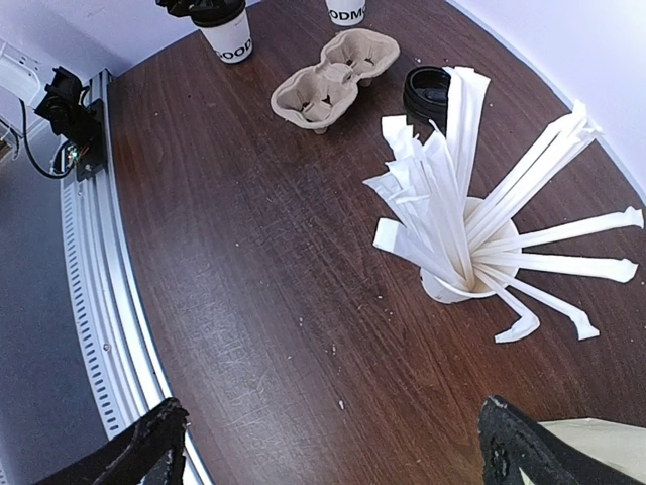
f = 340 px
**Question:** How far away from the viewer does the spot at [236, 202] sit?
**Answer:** 43.4 centimeters

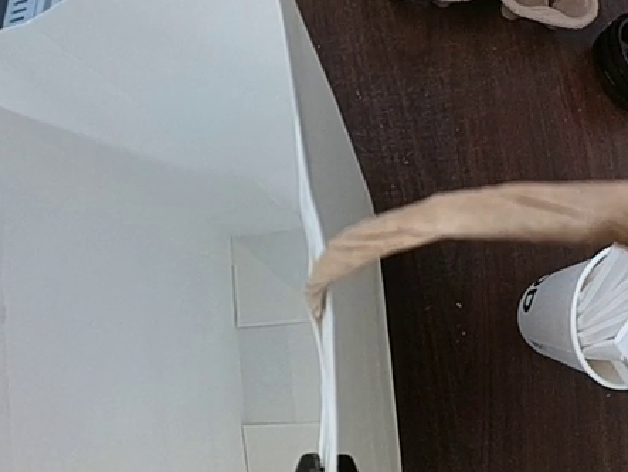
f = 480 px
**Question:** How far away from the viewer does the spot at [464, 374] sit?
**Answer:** 34.6 centimeters

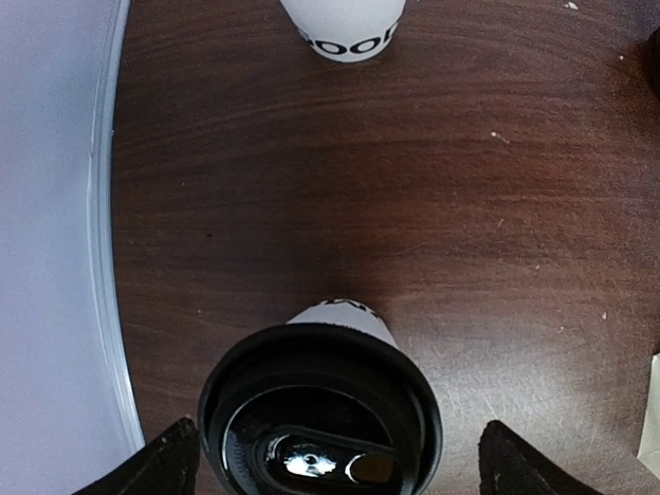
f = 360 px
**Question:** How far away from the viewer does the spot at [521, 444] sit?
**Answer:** 7.1 centimeters

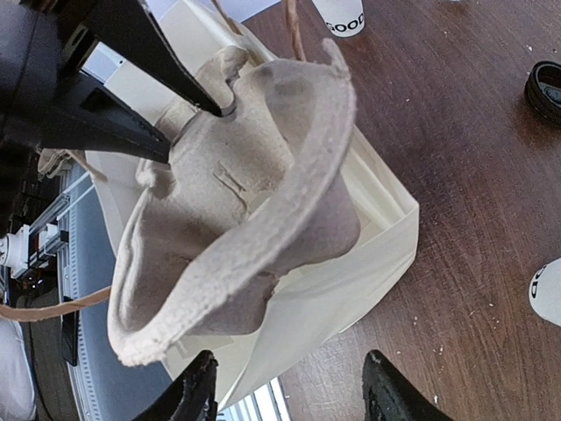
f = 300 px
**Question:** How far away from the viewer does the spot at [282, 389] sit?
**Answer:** 33.6 centimeters

